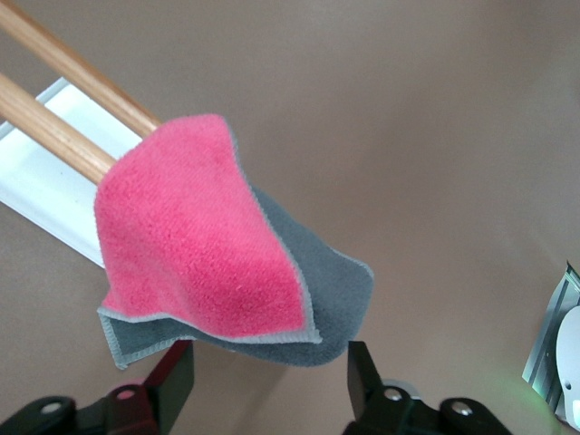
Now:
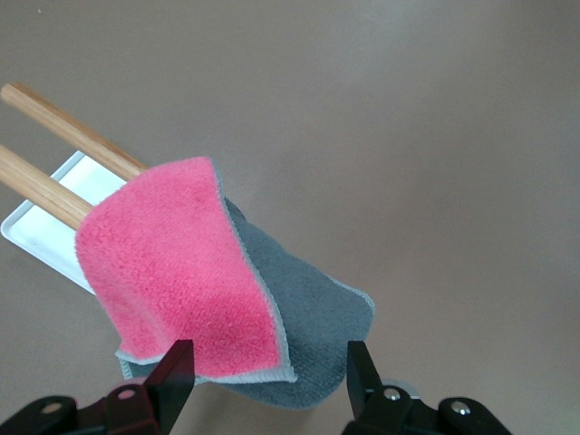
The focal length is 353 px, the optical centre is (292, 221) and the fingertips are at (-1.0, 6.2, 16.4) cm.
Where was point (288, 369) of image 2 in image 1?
[313, 331]
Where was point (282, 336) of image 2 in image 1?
[308, 302]
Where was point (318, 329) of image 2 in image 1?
[332, 296]
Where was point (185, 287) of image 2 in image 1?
[217, 250]
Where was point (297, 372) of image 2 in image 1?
[320, 334]
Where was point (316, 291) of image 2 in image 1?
[324, 260]
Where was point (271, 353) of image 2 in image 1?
[295, 316]
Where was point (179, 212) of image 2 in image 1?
[203, 172]
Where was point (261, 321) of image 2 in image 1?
[289, 286]
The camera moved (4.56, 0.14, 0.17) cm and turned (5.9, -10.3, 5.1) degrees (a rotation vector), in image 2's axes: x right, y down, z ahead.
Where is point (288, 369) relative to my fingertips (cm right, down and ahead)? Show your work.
Match in image 1: (313, 331)
Lens distortion: small
With the camera's turn undone = (313, 331) rotated by (-5.9, 10.3, -5.1) degrees = (392, 371)
Disparity in x = 392 − 288 = 104 px
Pixels from centre = 392 − 292 = 100 px
Depth = (focal length × move right − pixels from centre × move ahead) / disparity = (353 × 4.56 − 100 × 0.17) / 104 = (1609.68 − 17) / 104 = 1592.68 / 104 = 15.3 cm
Right of the camera = (x − centre x) × depth / focal length = (288 − 292) × 15.3 / 353 = -0.2 cm
Down from the camera = (y − centre y) × depth / focal length = (369 − 221) × 15.3 / 353 = 6.4 cm
From the fingertips = (right, down, depth) − fingertips = (-0.2, 6.4, 15.3) − (-1.0, 6.2, 16.4) = (0.8, 0.2, -1.1) cm
Between the fingers? yes
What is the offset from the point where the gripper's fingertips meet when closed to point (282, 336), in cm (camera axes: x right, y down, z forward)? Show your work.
Match in image 1: (308, 302)
Lens distortion: small
With the camera's turn undone = (308, 302) rotated by (-5.9, 10.3, -5.1) degrees = (384, 339)
Disparity in x = 384 − 282 = 102 px
Pixels from centre = 384 − 292 = 92 px
Depth = (focal length × move right − pixels from centre × move ahead) / disparity = (353 × 4.56 − 92 × 0.17) / 102 = (1609.68 − 15.64) / 102 = 1594.04 / 102 = 15.6 cm
Right of the camera = (x − centre x) × depth / focal length = (282 − 292) × 15.6 / 353 = -0.4 cm
Down from the camera = (y − centre y) × depth / focal length = (336 − 221) × 15.6 / 353 = 5.1 cm
From the fingertips = (right, down, depth) − fingertips = (-0.4, 5.1, 15.6) − (-1.0, 6.2, 16.4) = (0.6, -1.1, -0.8) cm
Between the fingers? maybe
